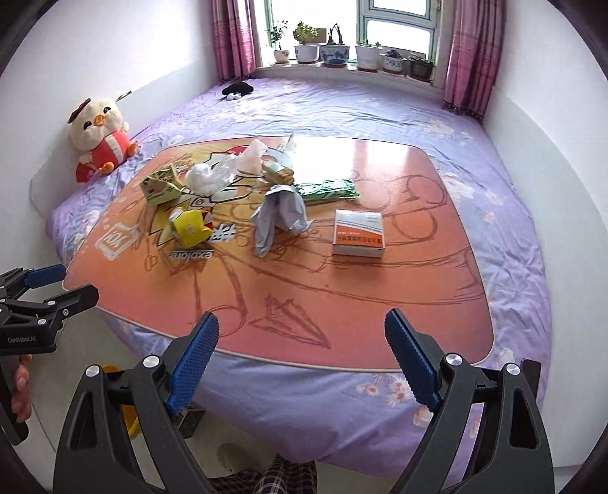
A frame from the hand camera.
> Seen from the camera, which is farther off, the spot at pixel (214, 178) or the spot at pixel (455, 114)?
the spot at pixel (455, 114)
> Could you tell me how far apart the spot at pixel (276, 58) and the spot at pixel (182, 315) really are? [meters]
2.065 meters
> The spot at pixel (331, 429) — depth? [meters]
0.295 meters
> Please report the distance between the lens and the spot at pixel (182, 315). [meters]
0.190 meters
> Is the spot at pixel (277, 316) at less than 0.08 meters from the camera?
nope
